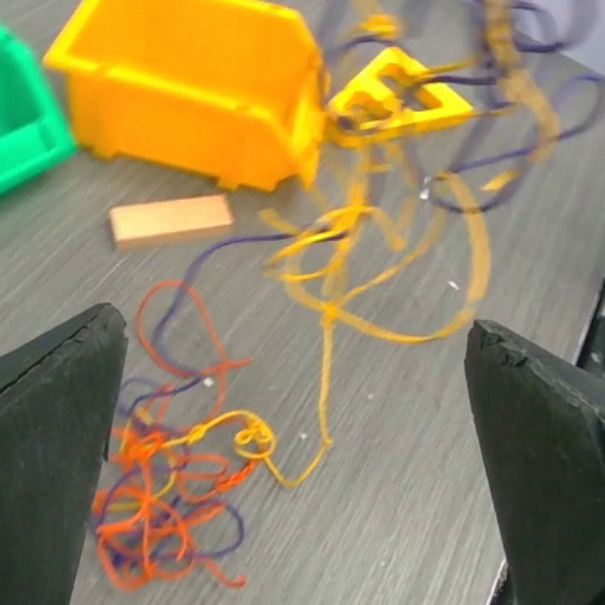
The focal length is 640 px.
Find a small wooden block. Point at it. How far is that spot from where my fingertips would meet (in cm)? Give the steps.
Where the fingertips would meet: pixel (293, 332), depth ≈ 14.9 cm
Small wooden block: pixel (184, 219), depth ≈ 41.6 cm
Forward = object depth - fingertip depth = 41.6 - 14.9 = 26.7 cm
Right of the fingertips ≈ -7.7 cm
Down from the fingertips ≈ -4.1 cm
Distance = √(forward² + right² + down²) = √(26.7² + (-7.7)² + (-4.1)²) = 28.1 cm
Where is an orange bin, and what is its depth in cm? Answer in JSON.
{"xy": [188, 60], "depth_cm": 49.6}
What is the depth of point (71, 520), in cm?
11.7
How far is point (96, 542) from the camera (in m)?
0.306
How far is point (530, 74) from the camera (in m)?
0.627
